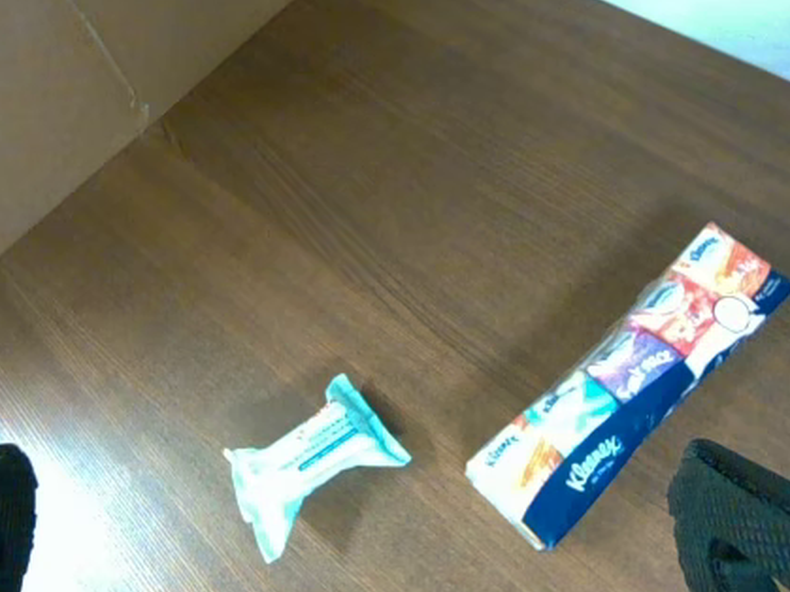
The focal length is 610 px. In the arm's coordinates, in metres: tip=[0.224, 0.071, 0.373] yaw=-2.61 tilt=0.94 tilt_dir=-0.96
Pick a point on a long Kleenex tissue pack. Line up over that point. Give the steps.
Long Kleenex tissue pack: at (545, 468)
Spot straight below the gripper: (429, 556)
Error right in the image ≈ 0.079 m
Error up in the image ≈ 0.051 m
Image right, in the arm's axes = (cos(yaw), sin(yaw)) = (cos(-2.61), sin(-2.61)) = (-0.862, -0.507)
Image up, in the arm's axes = (-sin(yaw), cos(yaw)) = (0.507, -0.862)
Move = error right * image right + error up * image up = 0.079 * (-0.862, -0.507) + 0.051 * (0.507, -0.862) = (-0.042, -0.084) m
Goal = tip + move = (0.224, 0.071) + (-0.042, -0.084) = (0.182, -0.013) m
Distance to move = sqrt((-0.042)^2 + (-0.084)^2) = 0.094 m
Lined up before moving (within 0.02 m)? 0.094 >= 0.02, so no
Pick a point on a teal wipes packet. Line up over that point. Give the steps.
Teal wipes packet: at (340, 440)
Spot straight below the gripper: (429, 556)
Error right in the image ≈ -0.061 m
Error up in the image ≈ 0.074 m
Image right, in the arm's axes = (cos(yaw), sin(yaw)) = (cos(-2.61), sin(-2.61)) = (-0.862, -0.507)
Image up, in the arm's axes = (-sin(yaw), cos(yaw)) = (0.507, -0.862)
Move = error right * image right + error up * image up = -0.061 * (-0.862, -0.507) + 0.074 * (0.507, -0.862) = (0.090, -0.033) m
Goal = tip + move = (0.224, 0.071) + (0.090, -0.033) = (0.314, 0.038) m
Distance to move = sqrt(0.090^2 + (-0.033)^2) = 0.096 m
Lined up before moving (within 0.02 m)? 0.096 >= 0.02, so no
